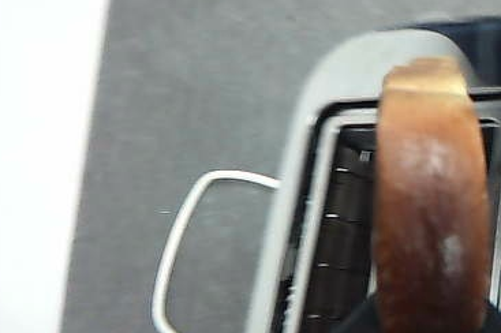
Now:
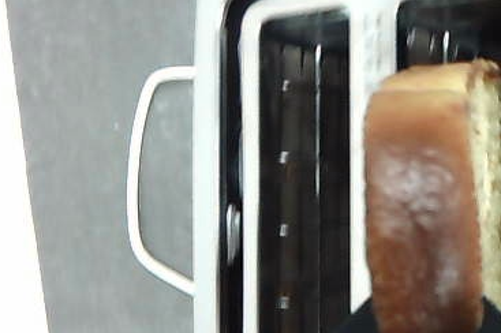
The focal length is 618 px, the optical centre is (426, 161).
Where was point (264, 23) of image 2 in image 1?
[339, 129]
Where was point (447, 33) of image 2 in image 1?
hidden
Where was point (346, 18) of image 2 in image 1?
hidden
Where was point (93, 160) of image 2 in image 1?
[137, 238]
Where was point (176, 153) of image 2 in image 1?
[213, 238]
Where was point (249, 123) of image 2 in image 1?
[316, 190]
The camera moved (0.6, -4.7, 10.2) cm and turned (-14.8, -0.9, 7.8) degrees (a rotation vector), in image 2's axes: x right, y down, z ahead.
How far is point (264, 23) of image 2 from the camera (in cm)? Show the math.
Same point in image 1: (339, 129)
Lens distortion: small
Corrected for the turn = (339, 129) rotated by (14.8, 0.9, -7.8) degrees = (330, -24)
Disparity in x = 330 - 264 = 66 px
Pixels from centre = 330 - 426 = -96 px
Depth = (focal length * move right - pixels from centre * move ahead) / disparity = (618 * 0.6 - (-96) * 10.2) / 66 = (370.8 - (-979.2)) / 66 = 1350 / 66 = 20.5 cm
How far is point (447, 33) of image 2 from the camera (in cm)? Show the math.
Same point in image 1: hidden, so can't triangulate
Estimated depth: about 19.4 cm
